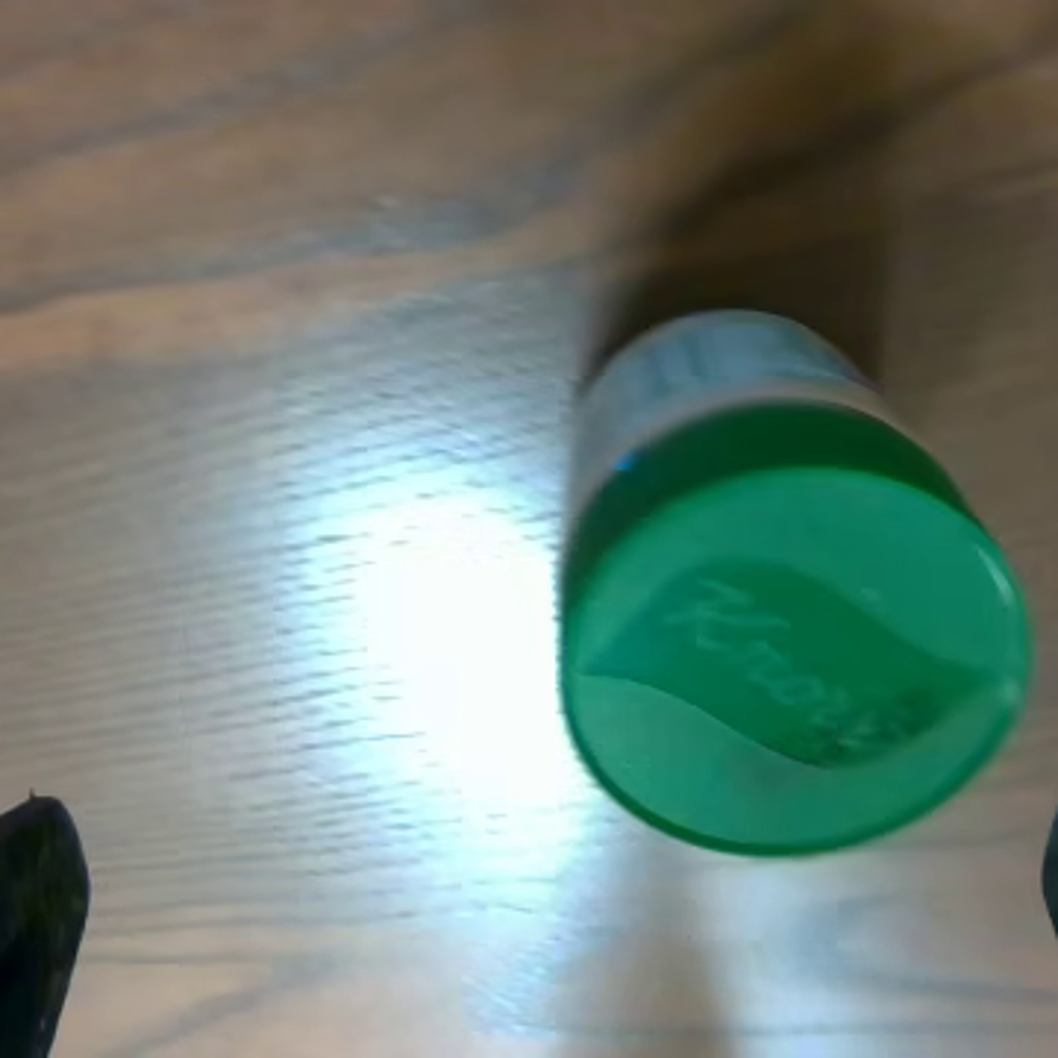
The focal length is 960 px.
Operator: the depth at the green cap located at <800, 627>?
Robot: About 12.9 centimeters.
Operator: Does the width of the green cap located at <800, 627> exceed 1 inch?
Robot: Yes.
